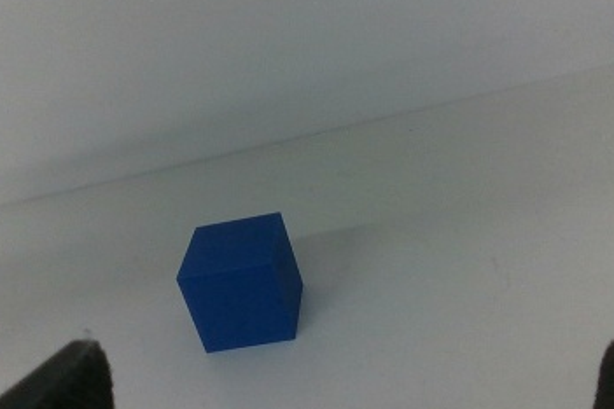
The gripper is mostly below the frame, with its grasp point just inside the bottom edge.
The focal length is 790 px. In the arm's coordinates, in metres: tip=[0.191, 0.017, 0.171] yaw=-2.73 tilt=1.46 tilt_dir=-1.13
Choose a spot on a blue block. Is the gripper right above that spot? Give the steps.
Blue block: pixel (238, 280)
Spot straight below the gripper: below the picture
Error right in the picture ≈ -0.074 m
Error up in the picture ≈ 0.243 m
Picture right, in the arm's axes = (cos(yaw), sin(yaw)) = (cos(-2.73), sin(-2.73)) = (-0.916, -0.400)
Picture up, in the arm's axes = (-sin(yaw), cos(yaw)) = (0.400, -0.916)
Move = error right · picture right + error up · picture up = -0.074 · (-0.916, -0.400) + 0.243 · (0.400, -0.916) = (0.165, -0.193) m
Target = tip + move = (0.191, 0.017) + (0.165, -0.193) = (0.356, -0.176) m
Length of the move = √(0.165² + (-0.193)²) = 0.254 m
Lined up (within 0.02 m)? 0.254 ≥ 0.02, so no
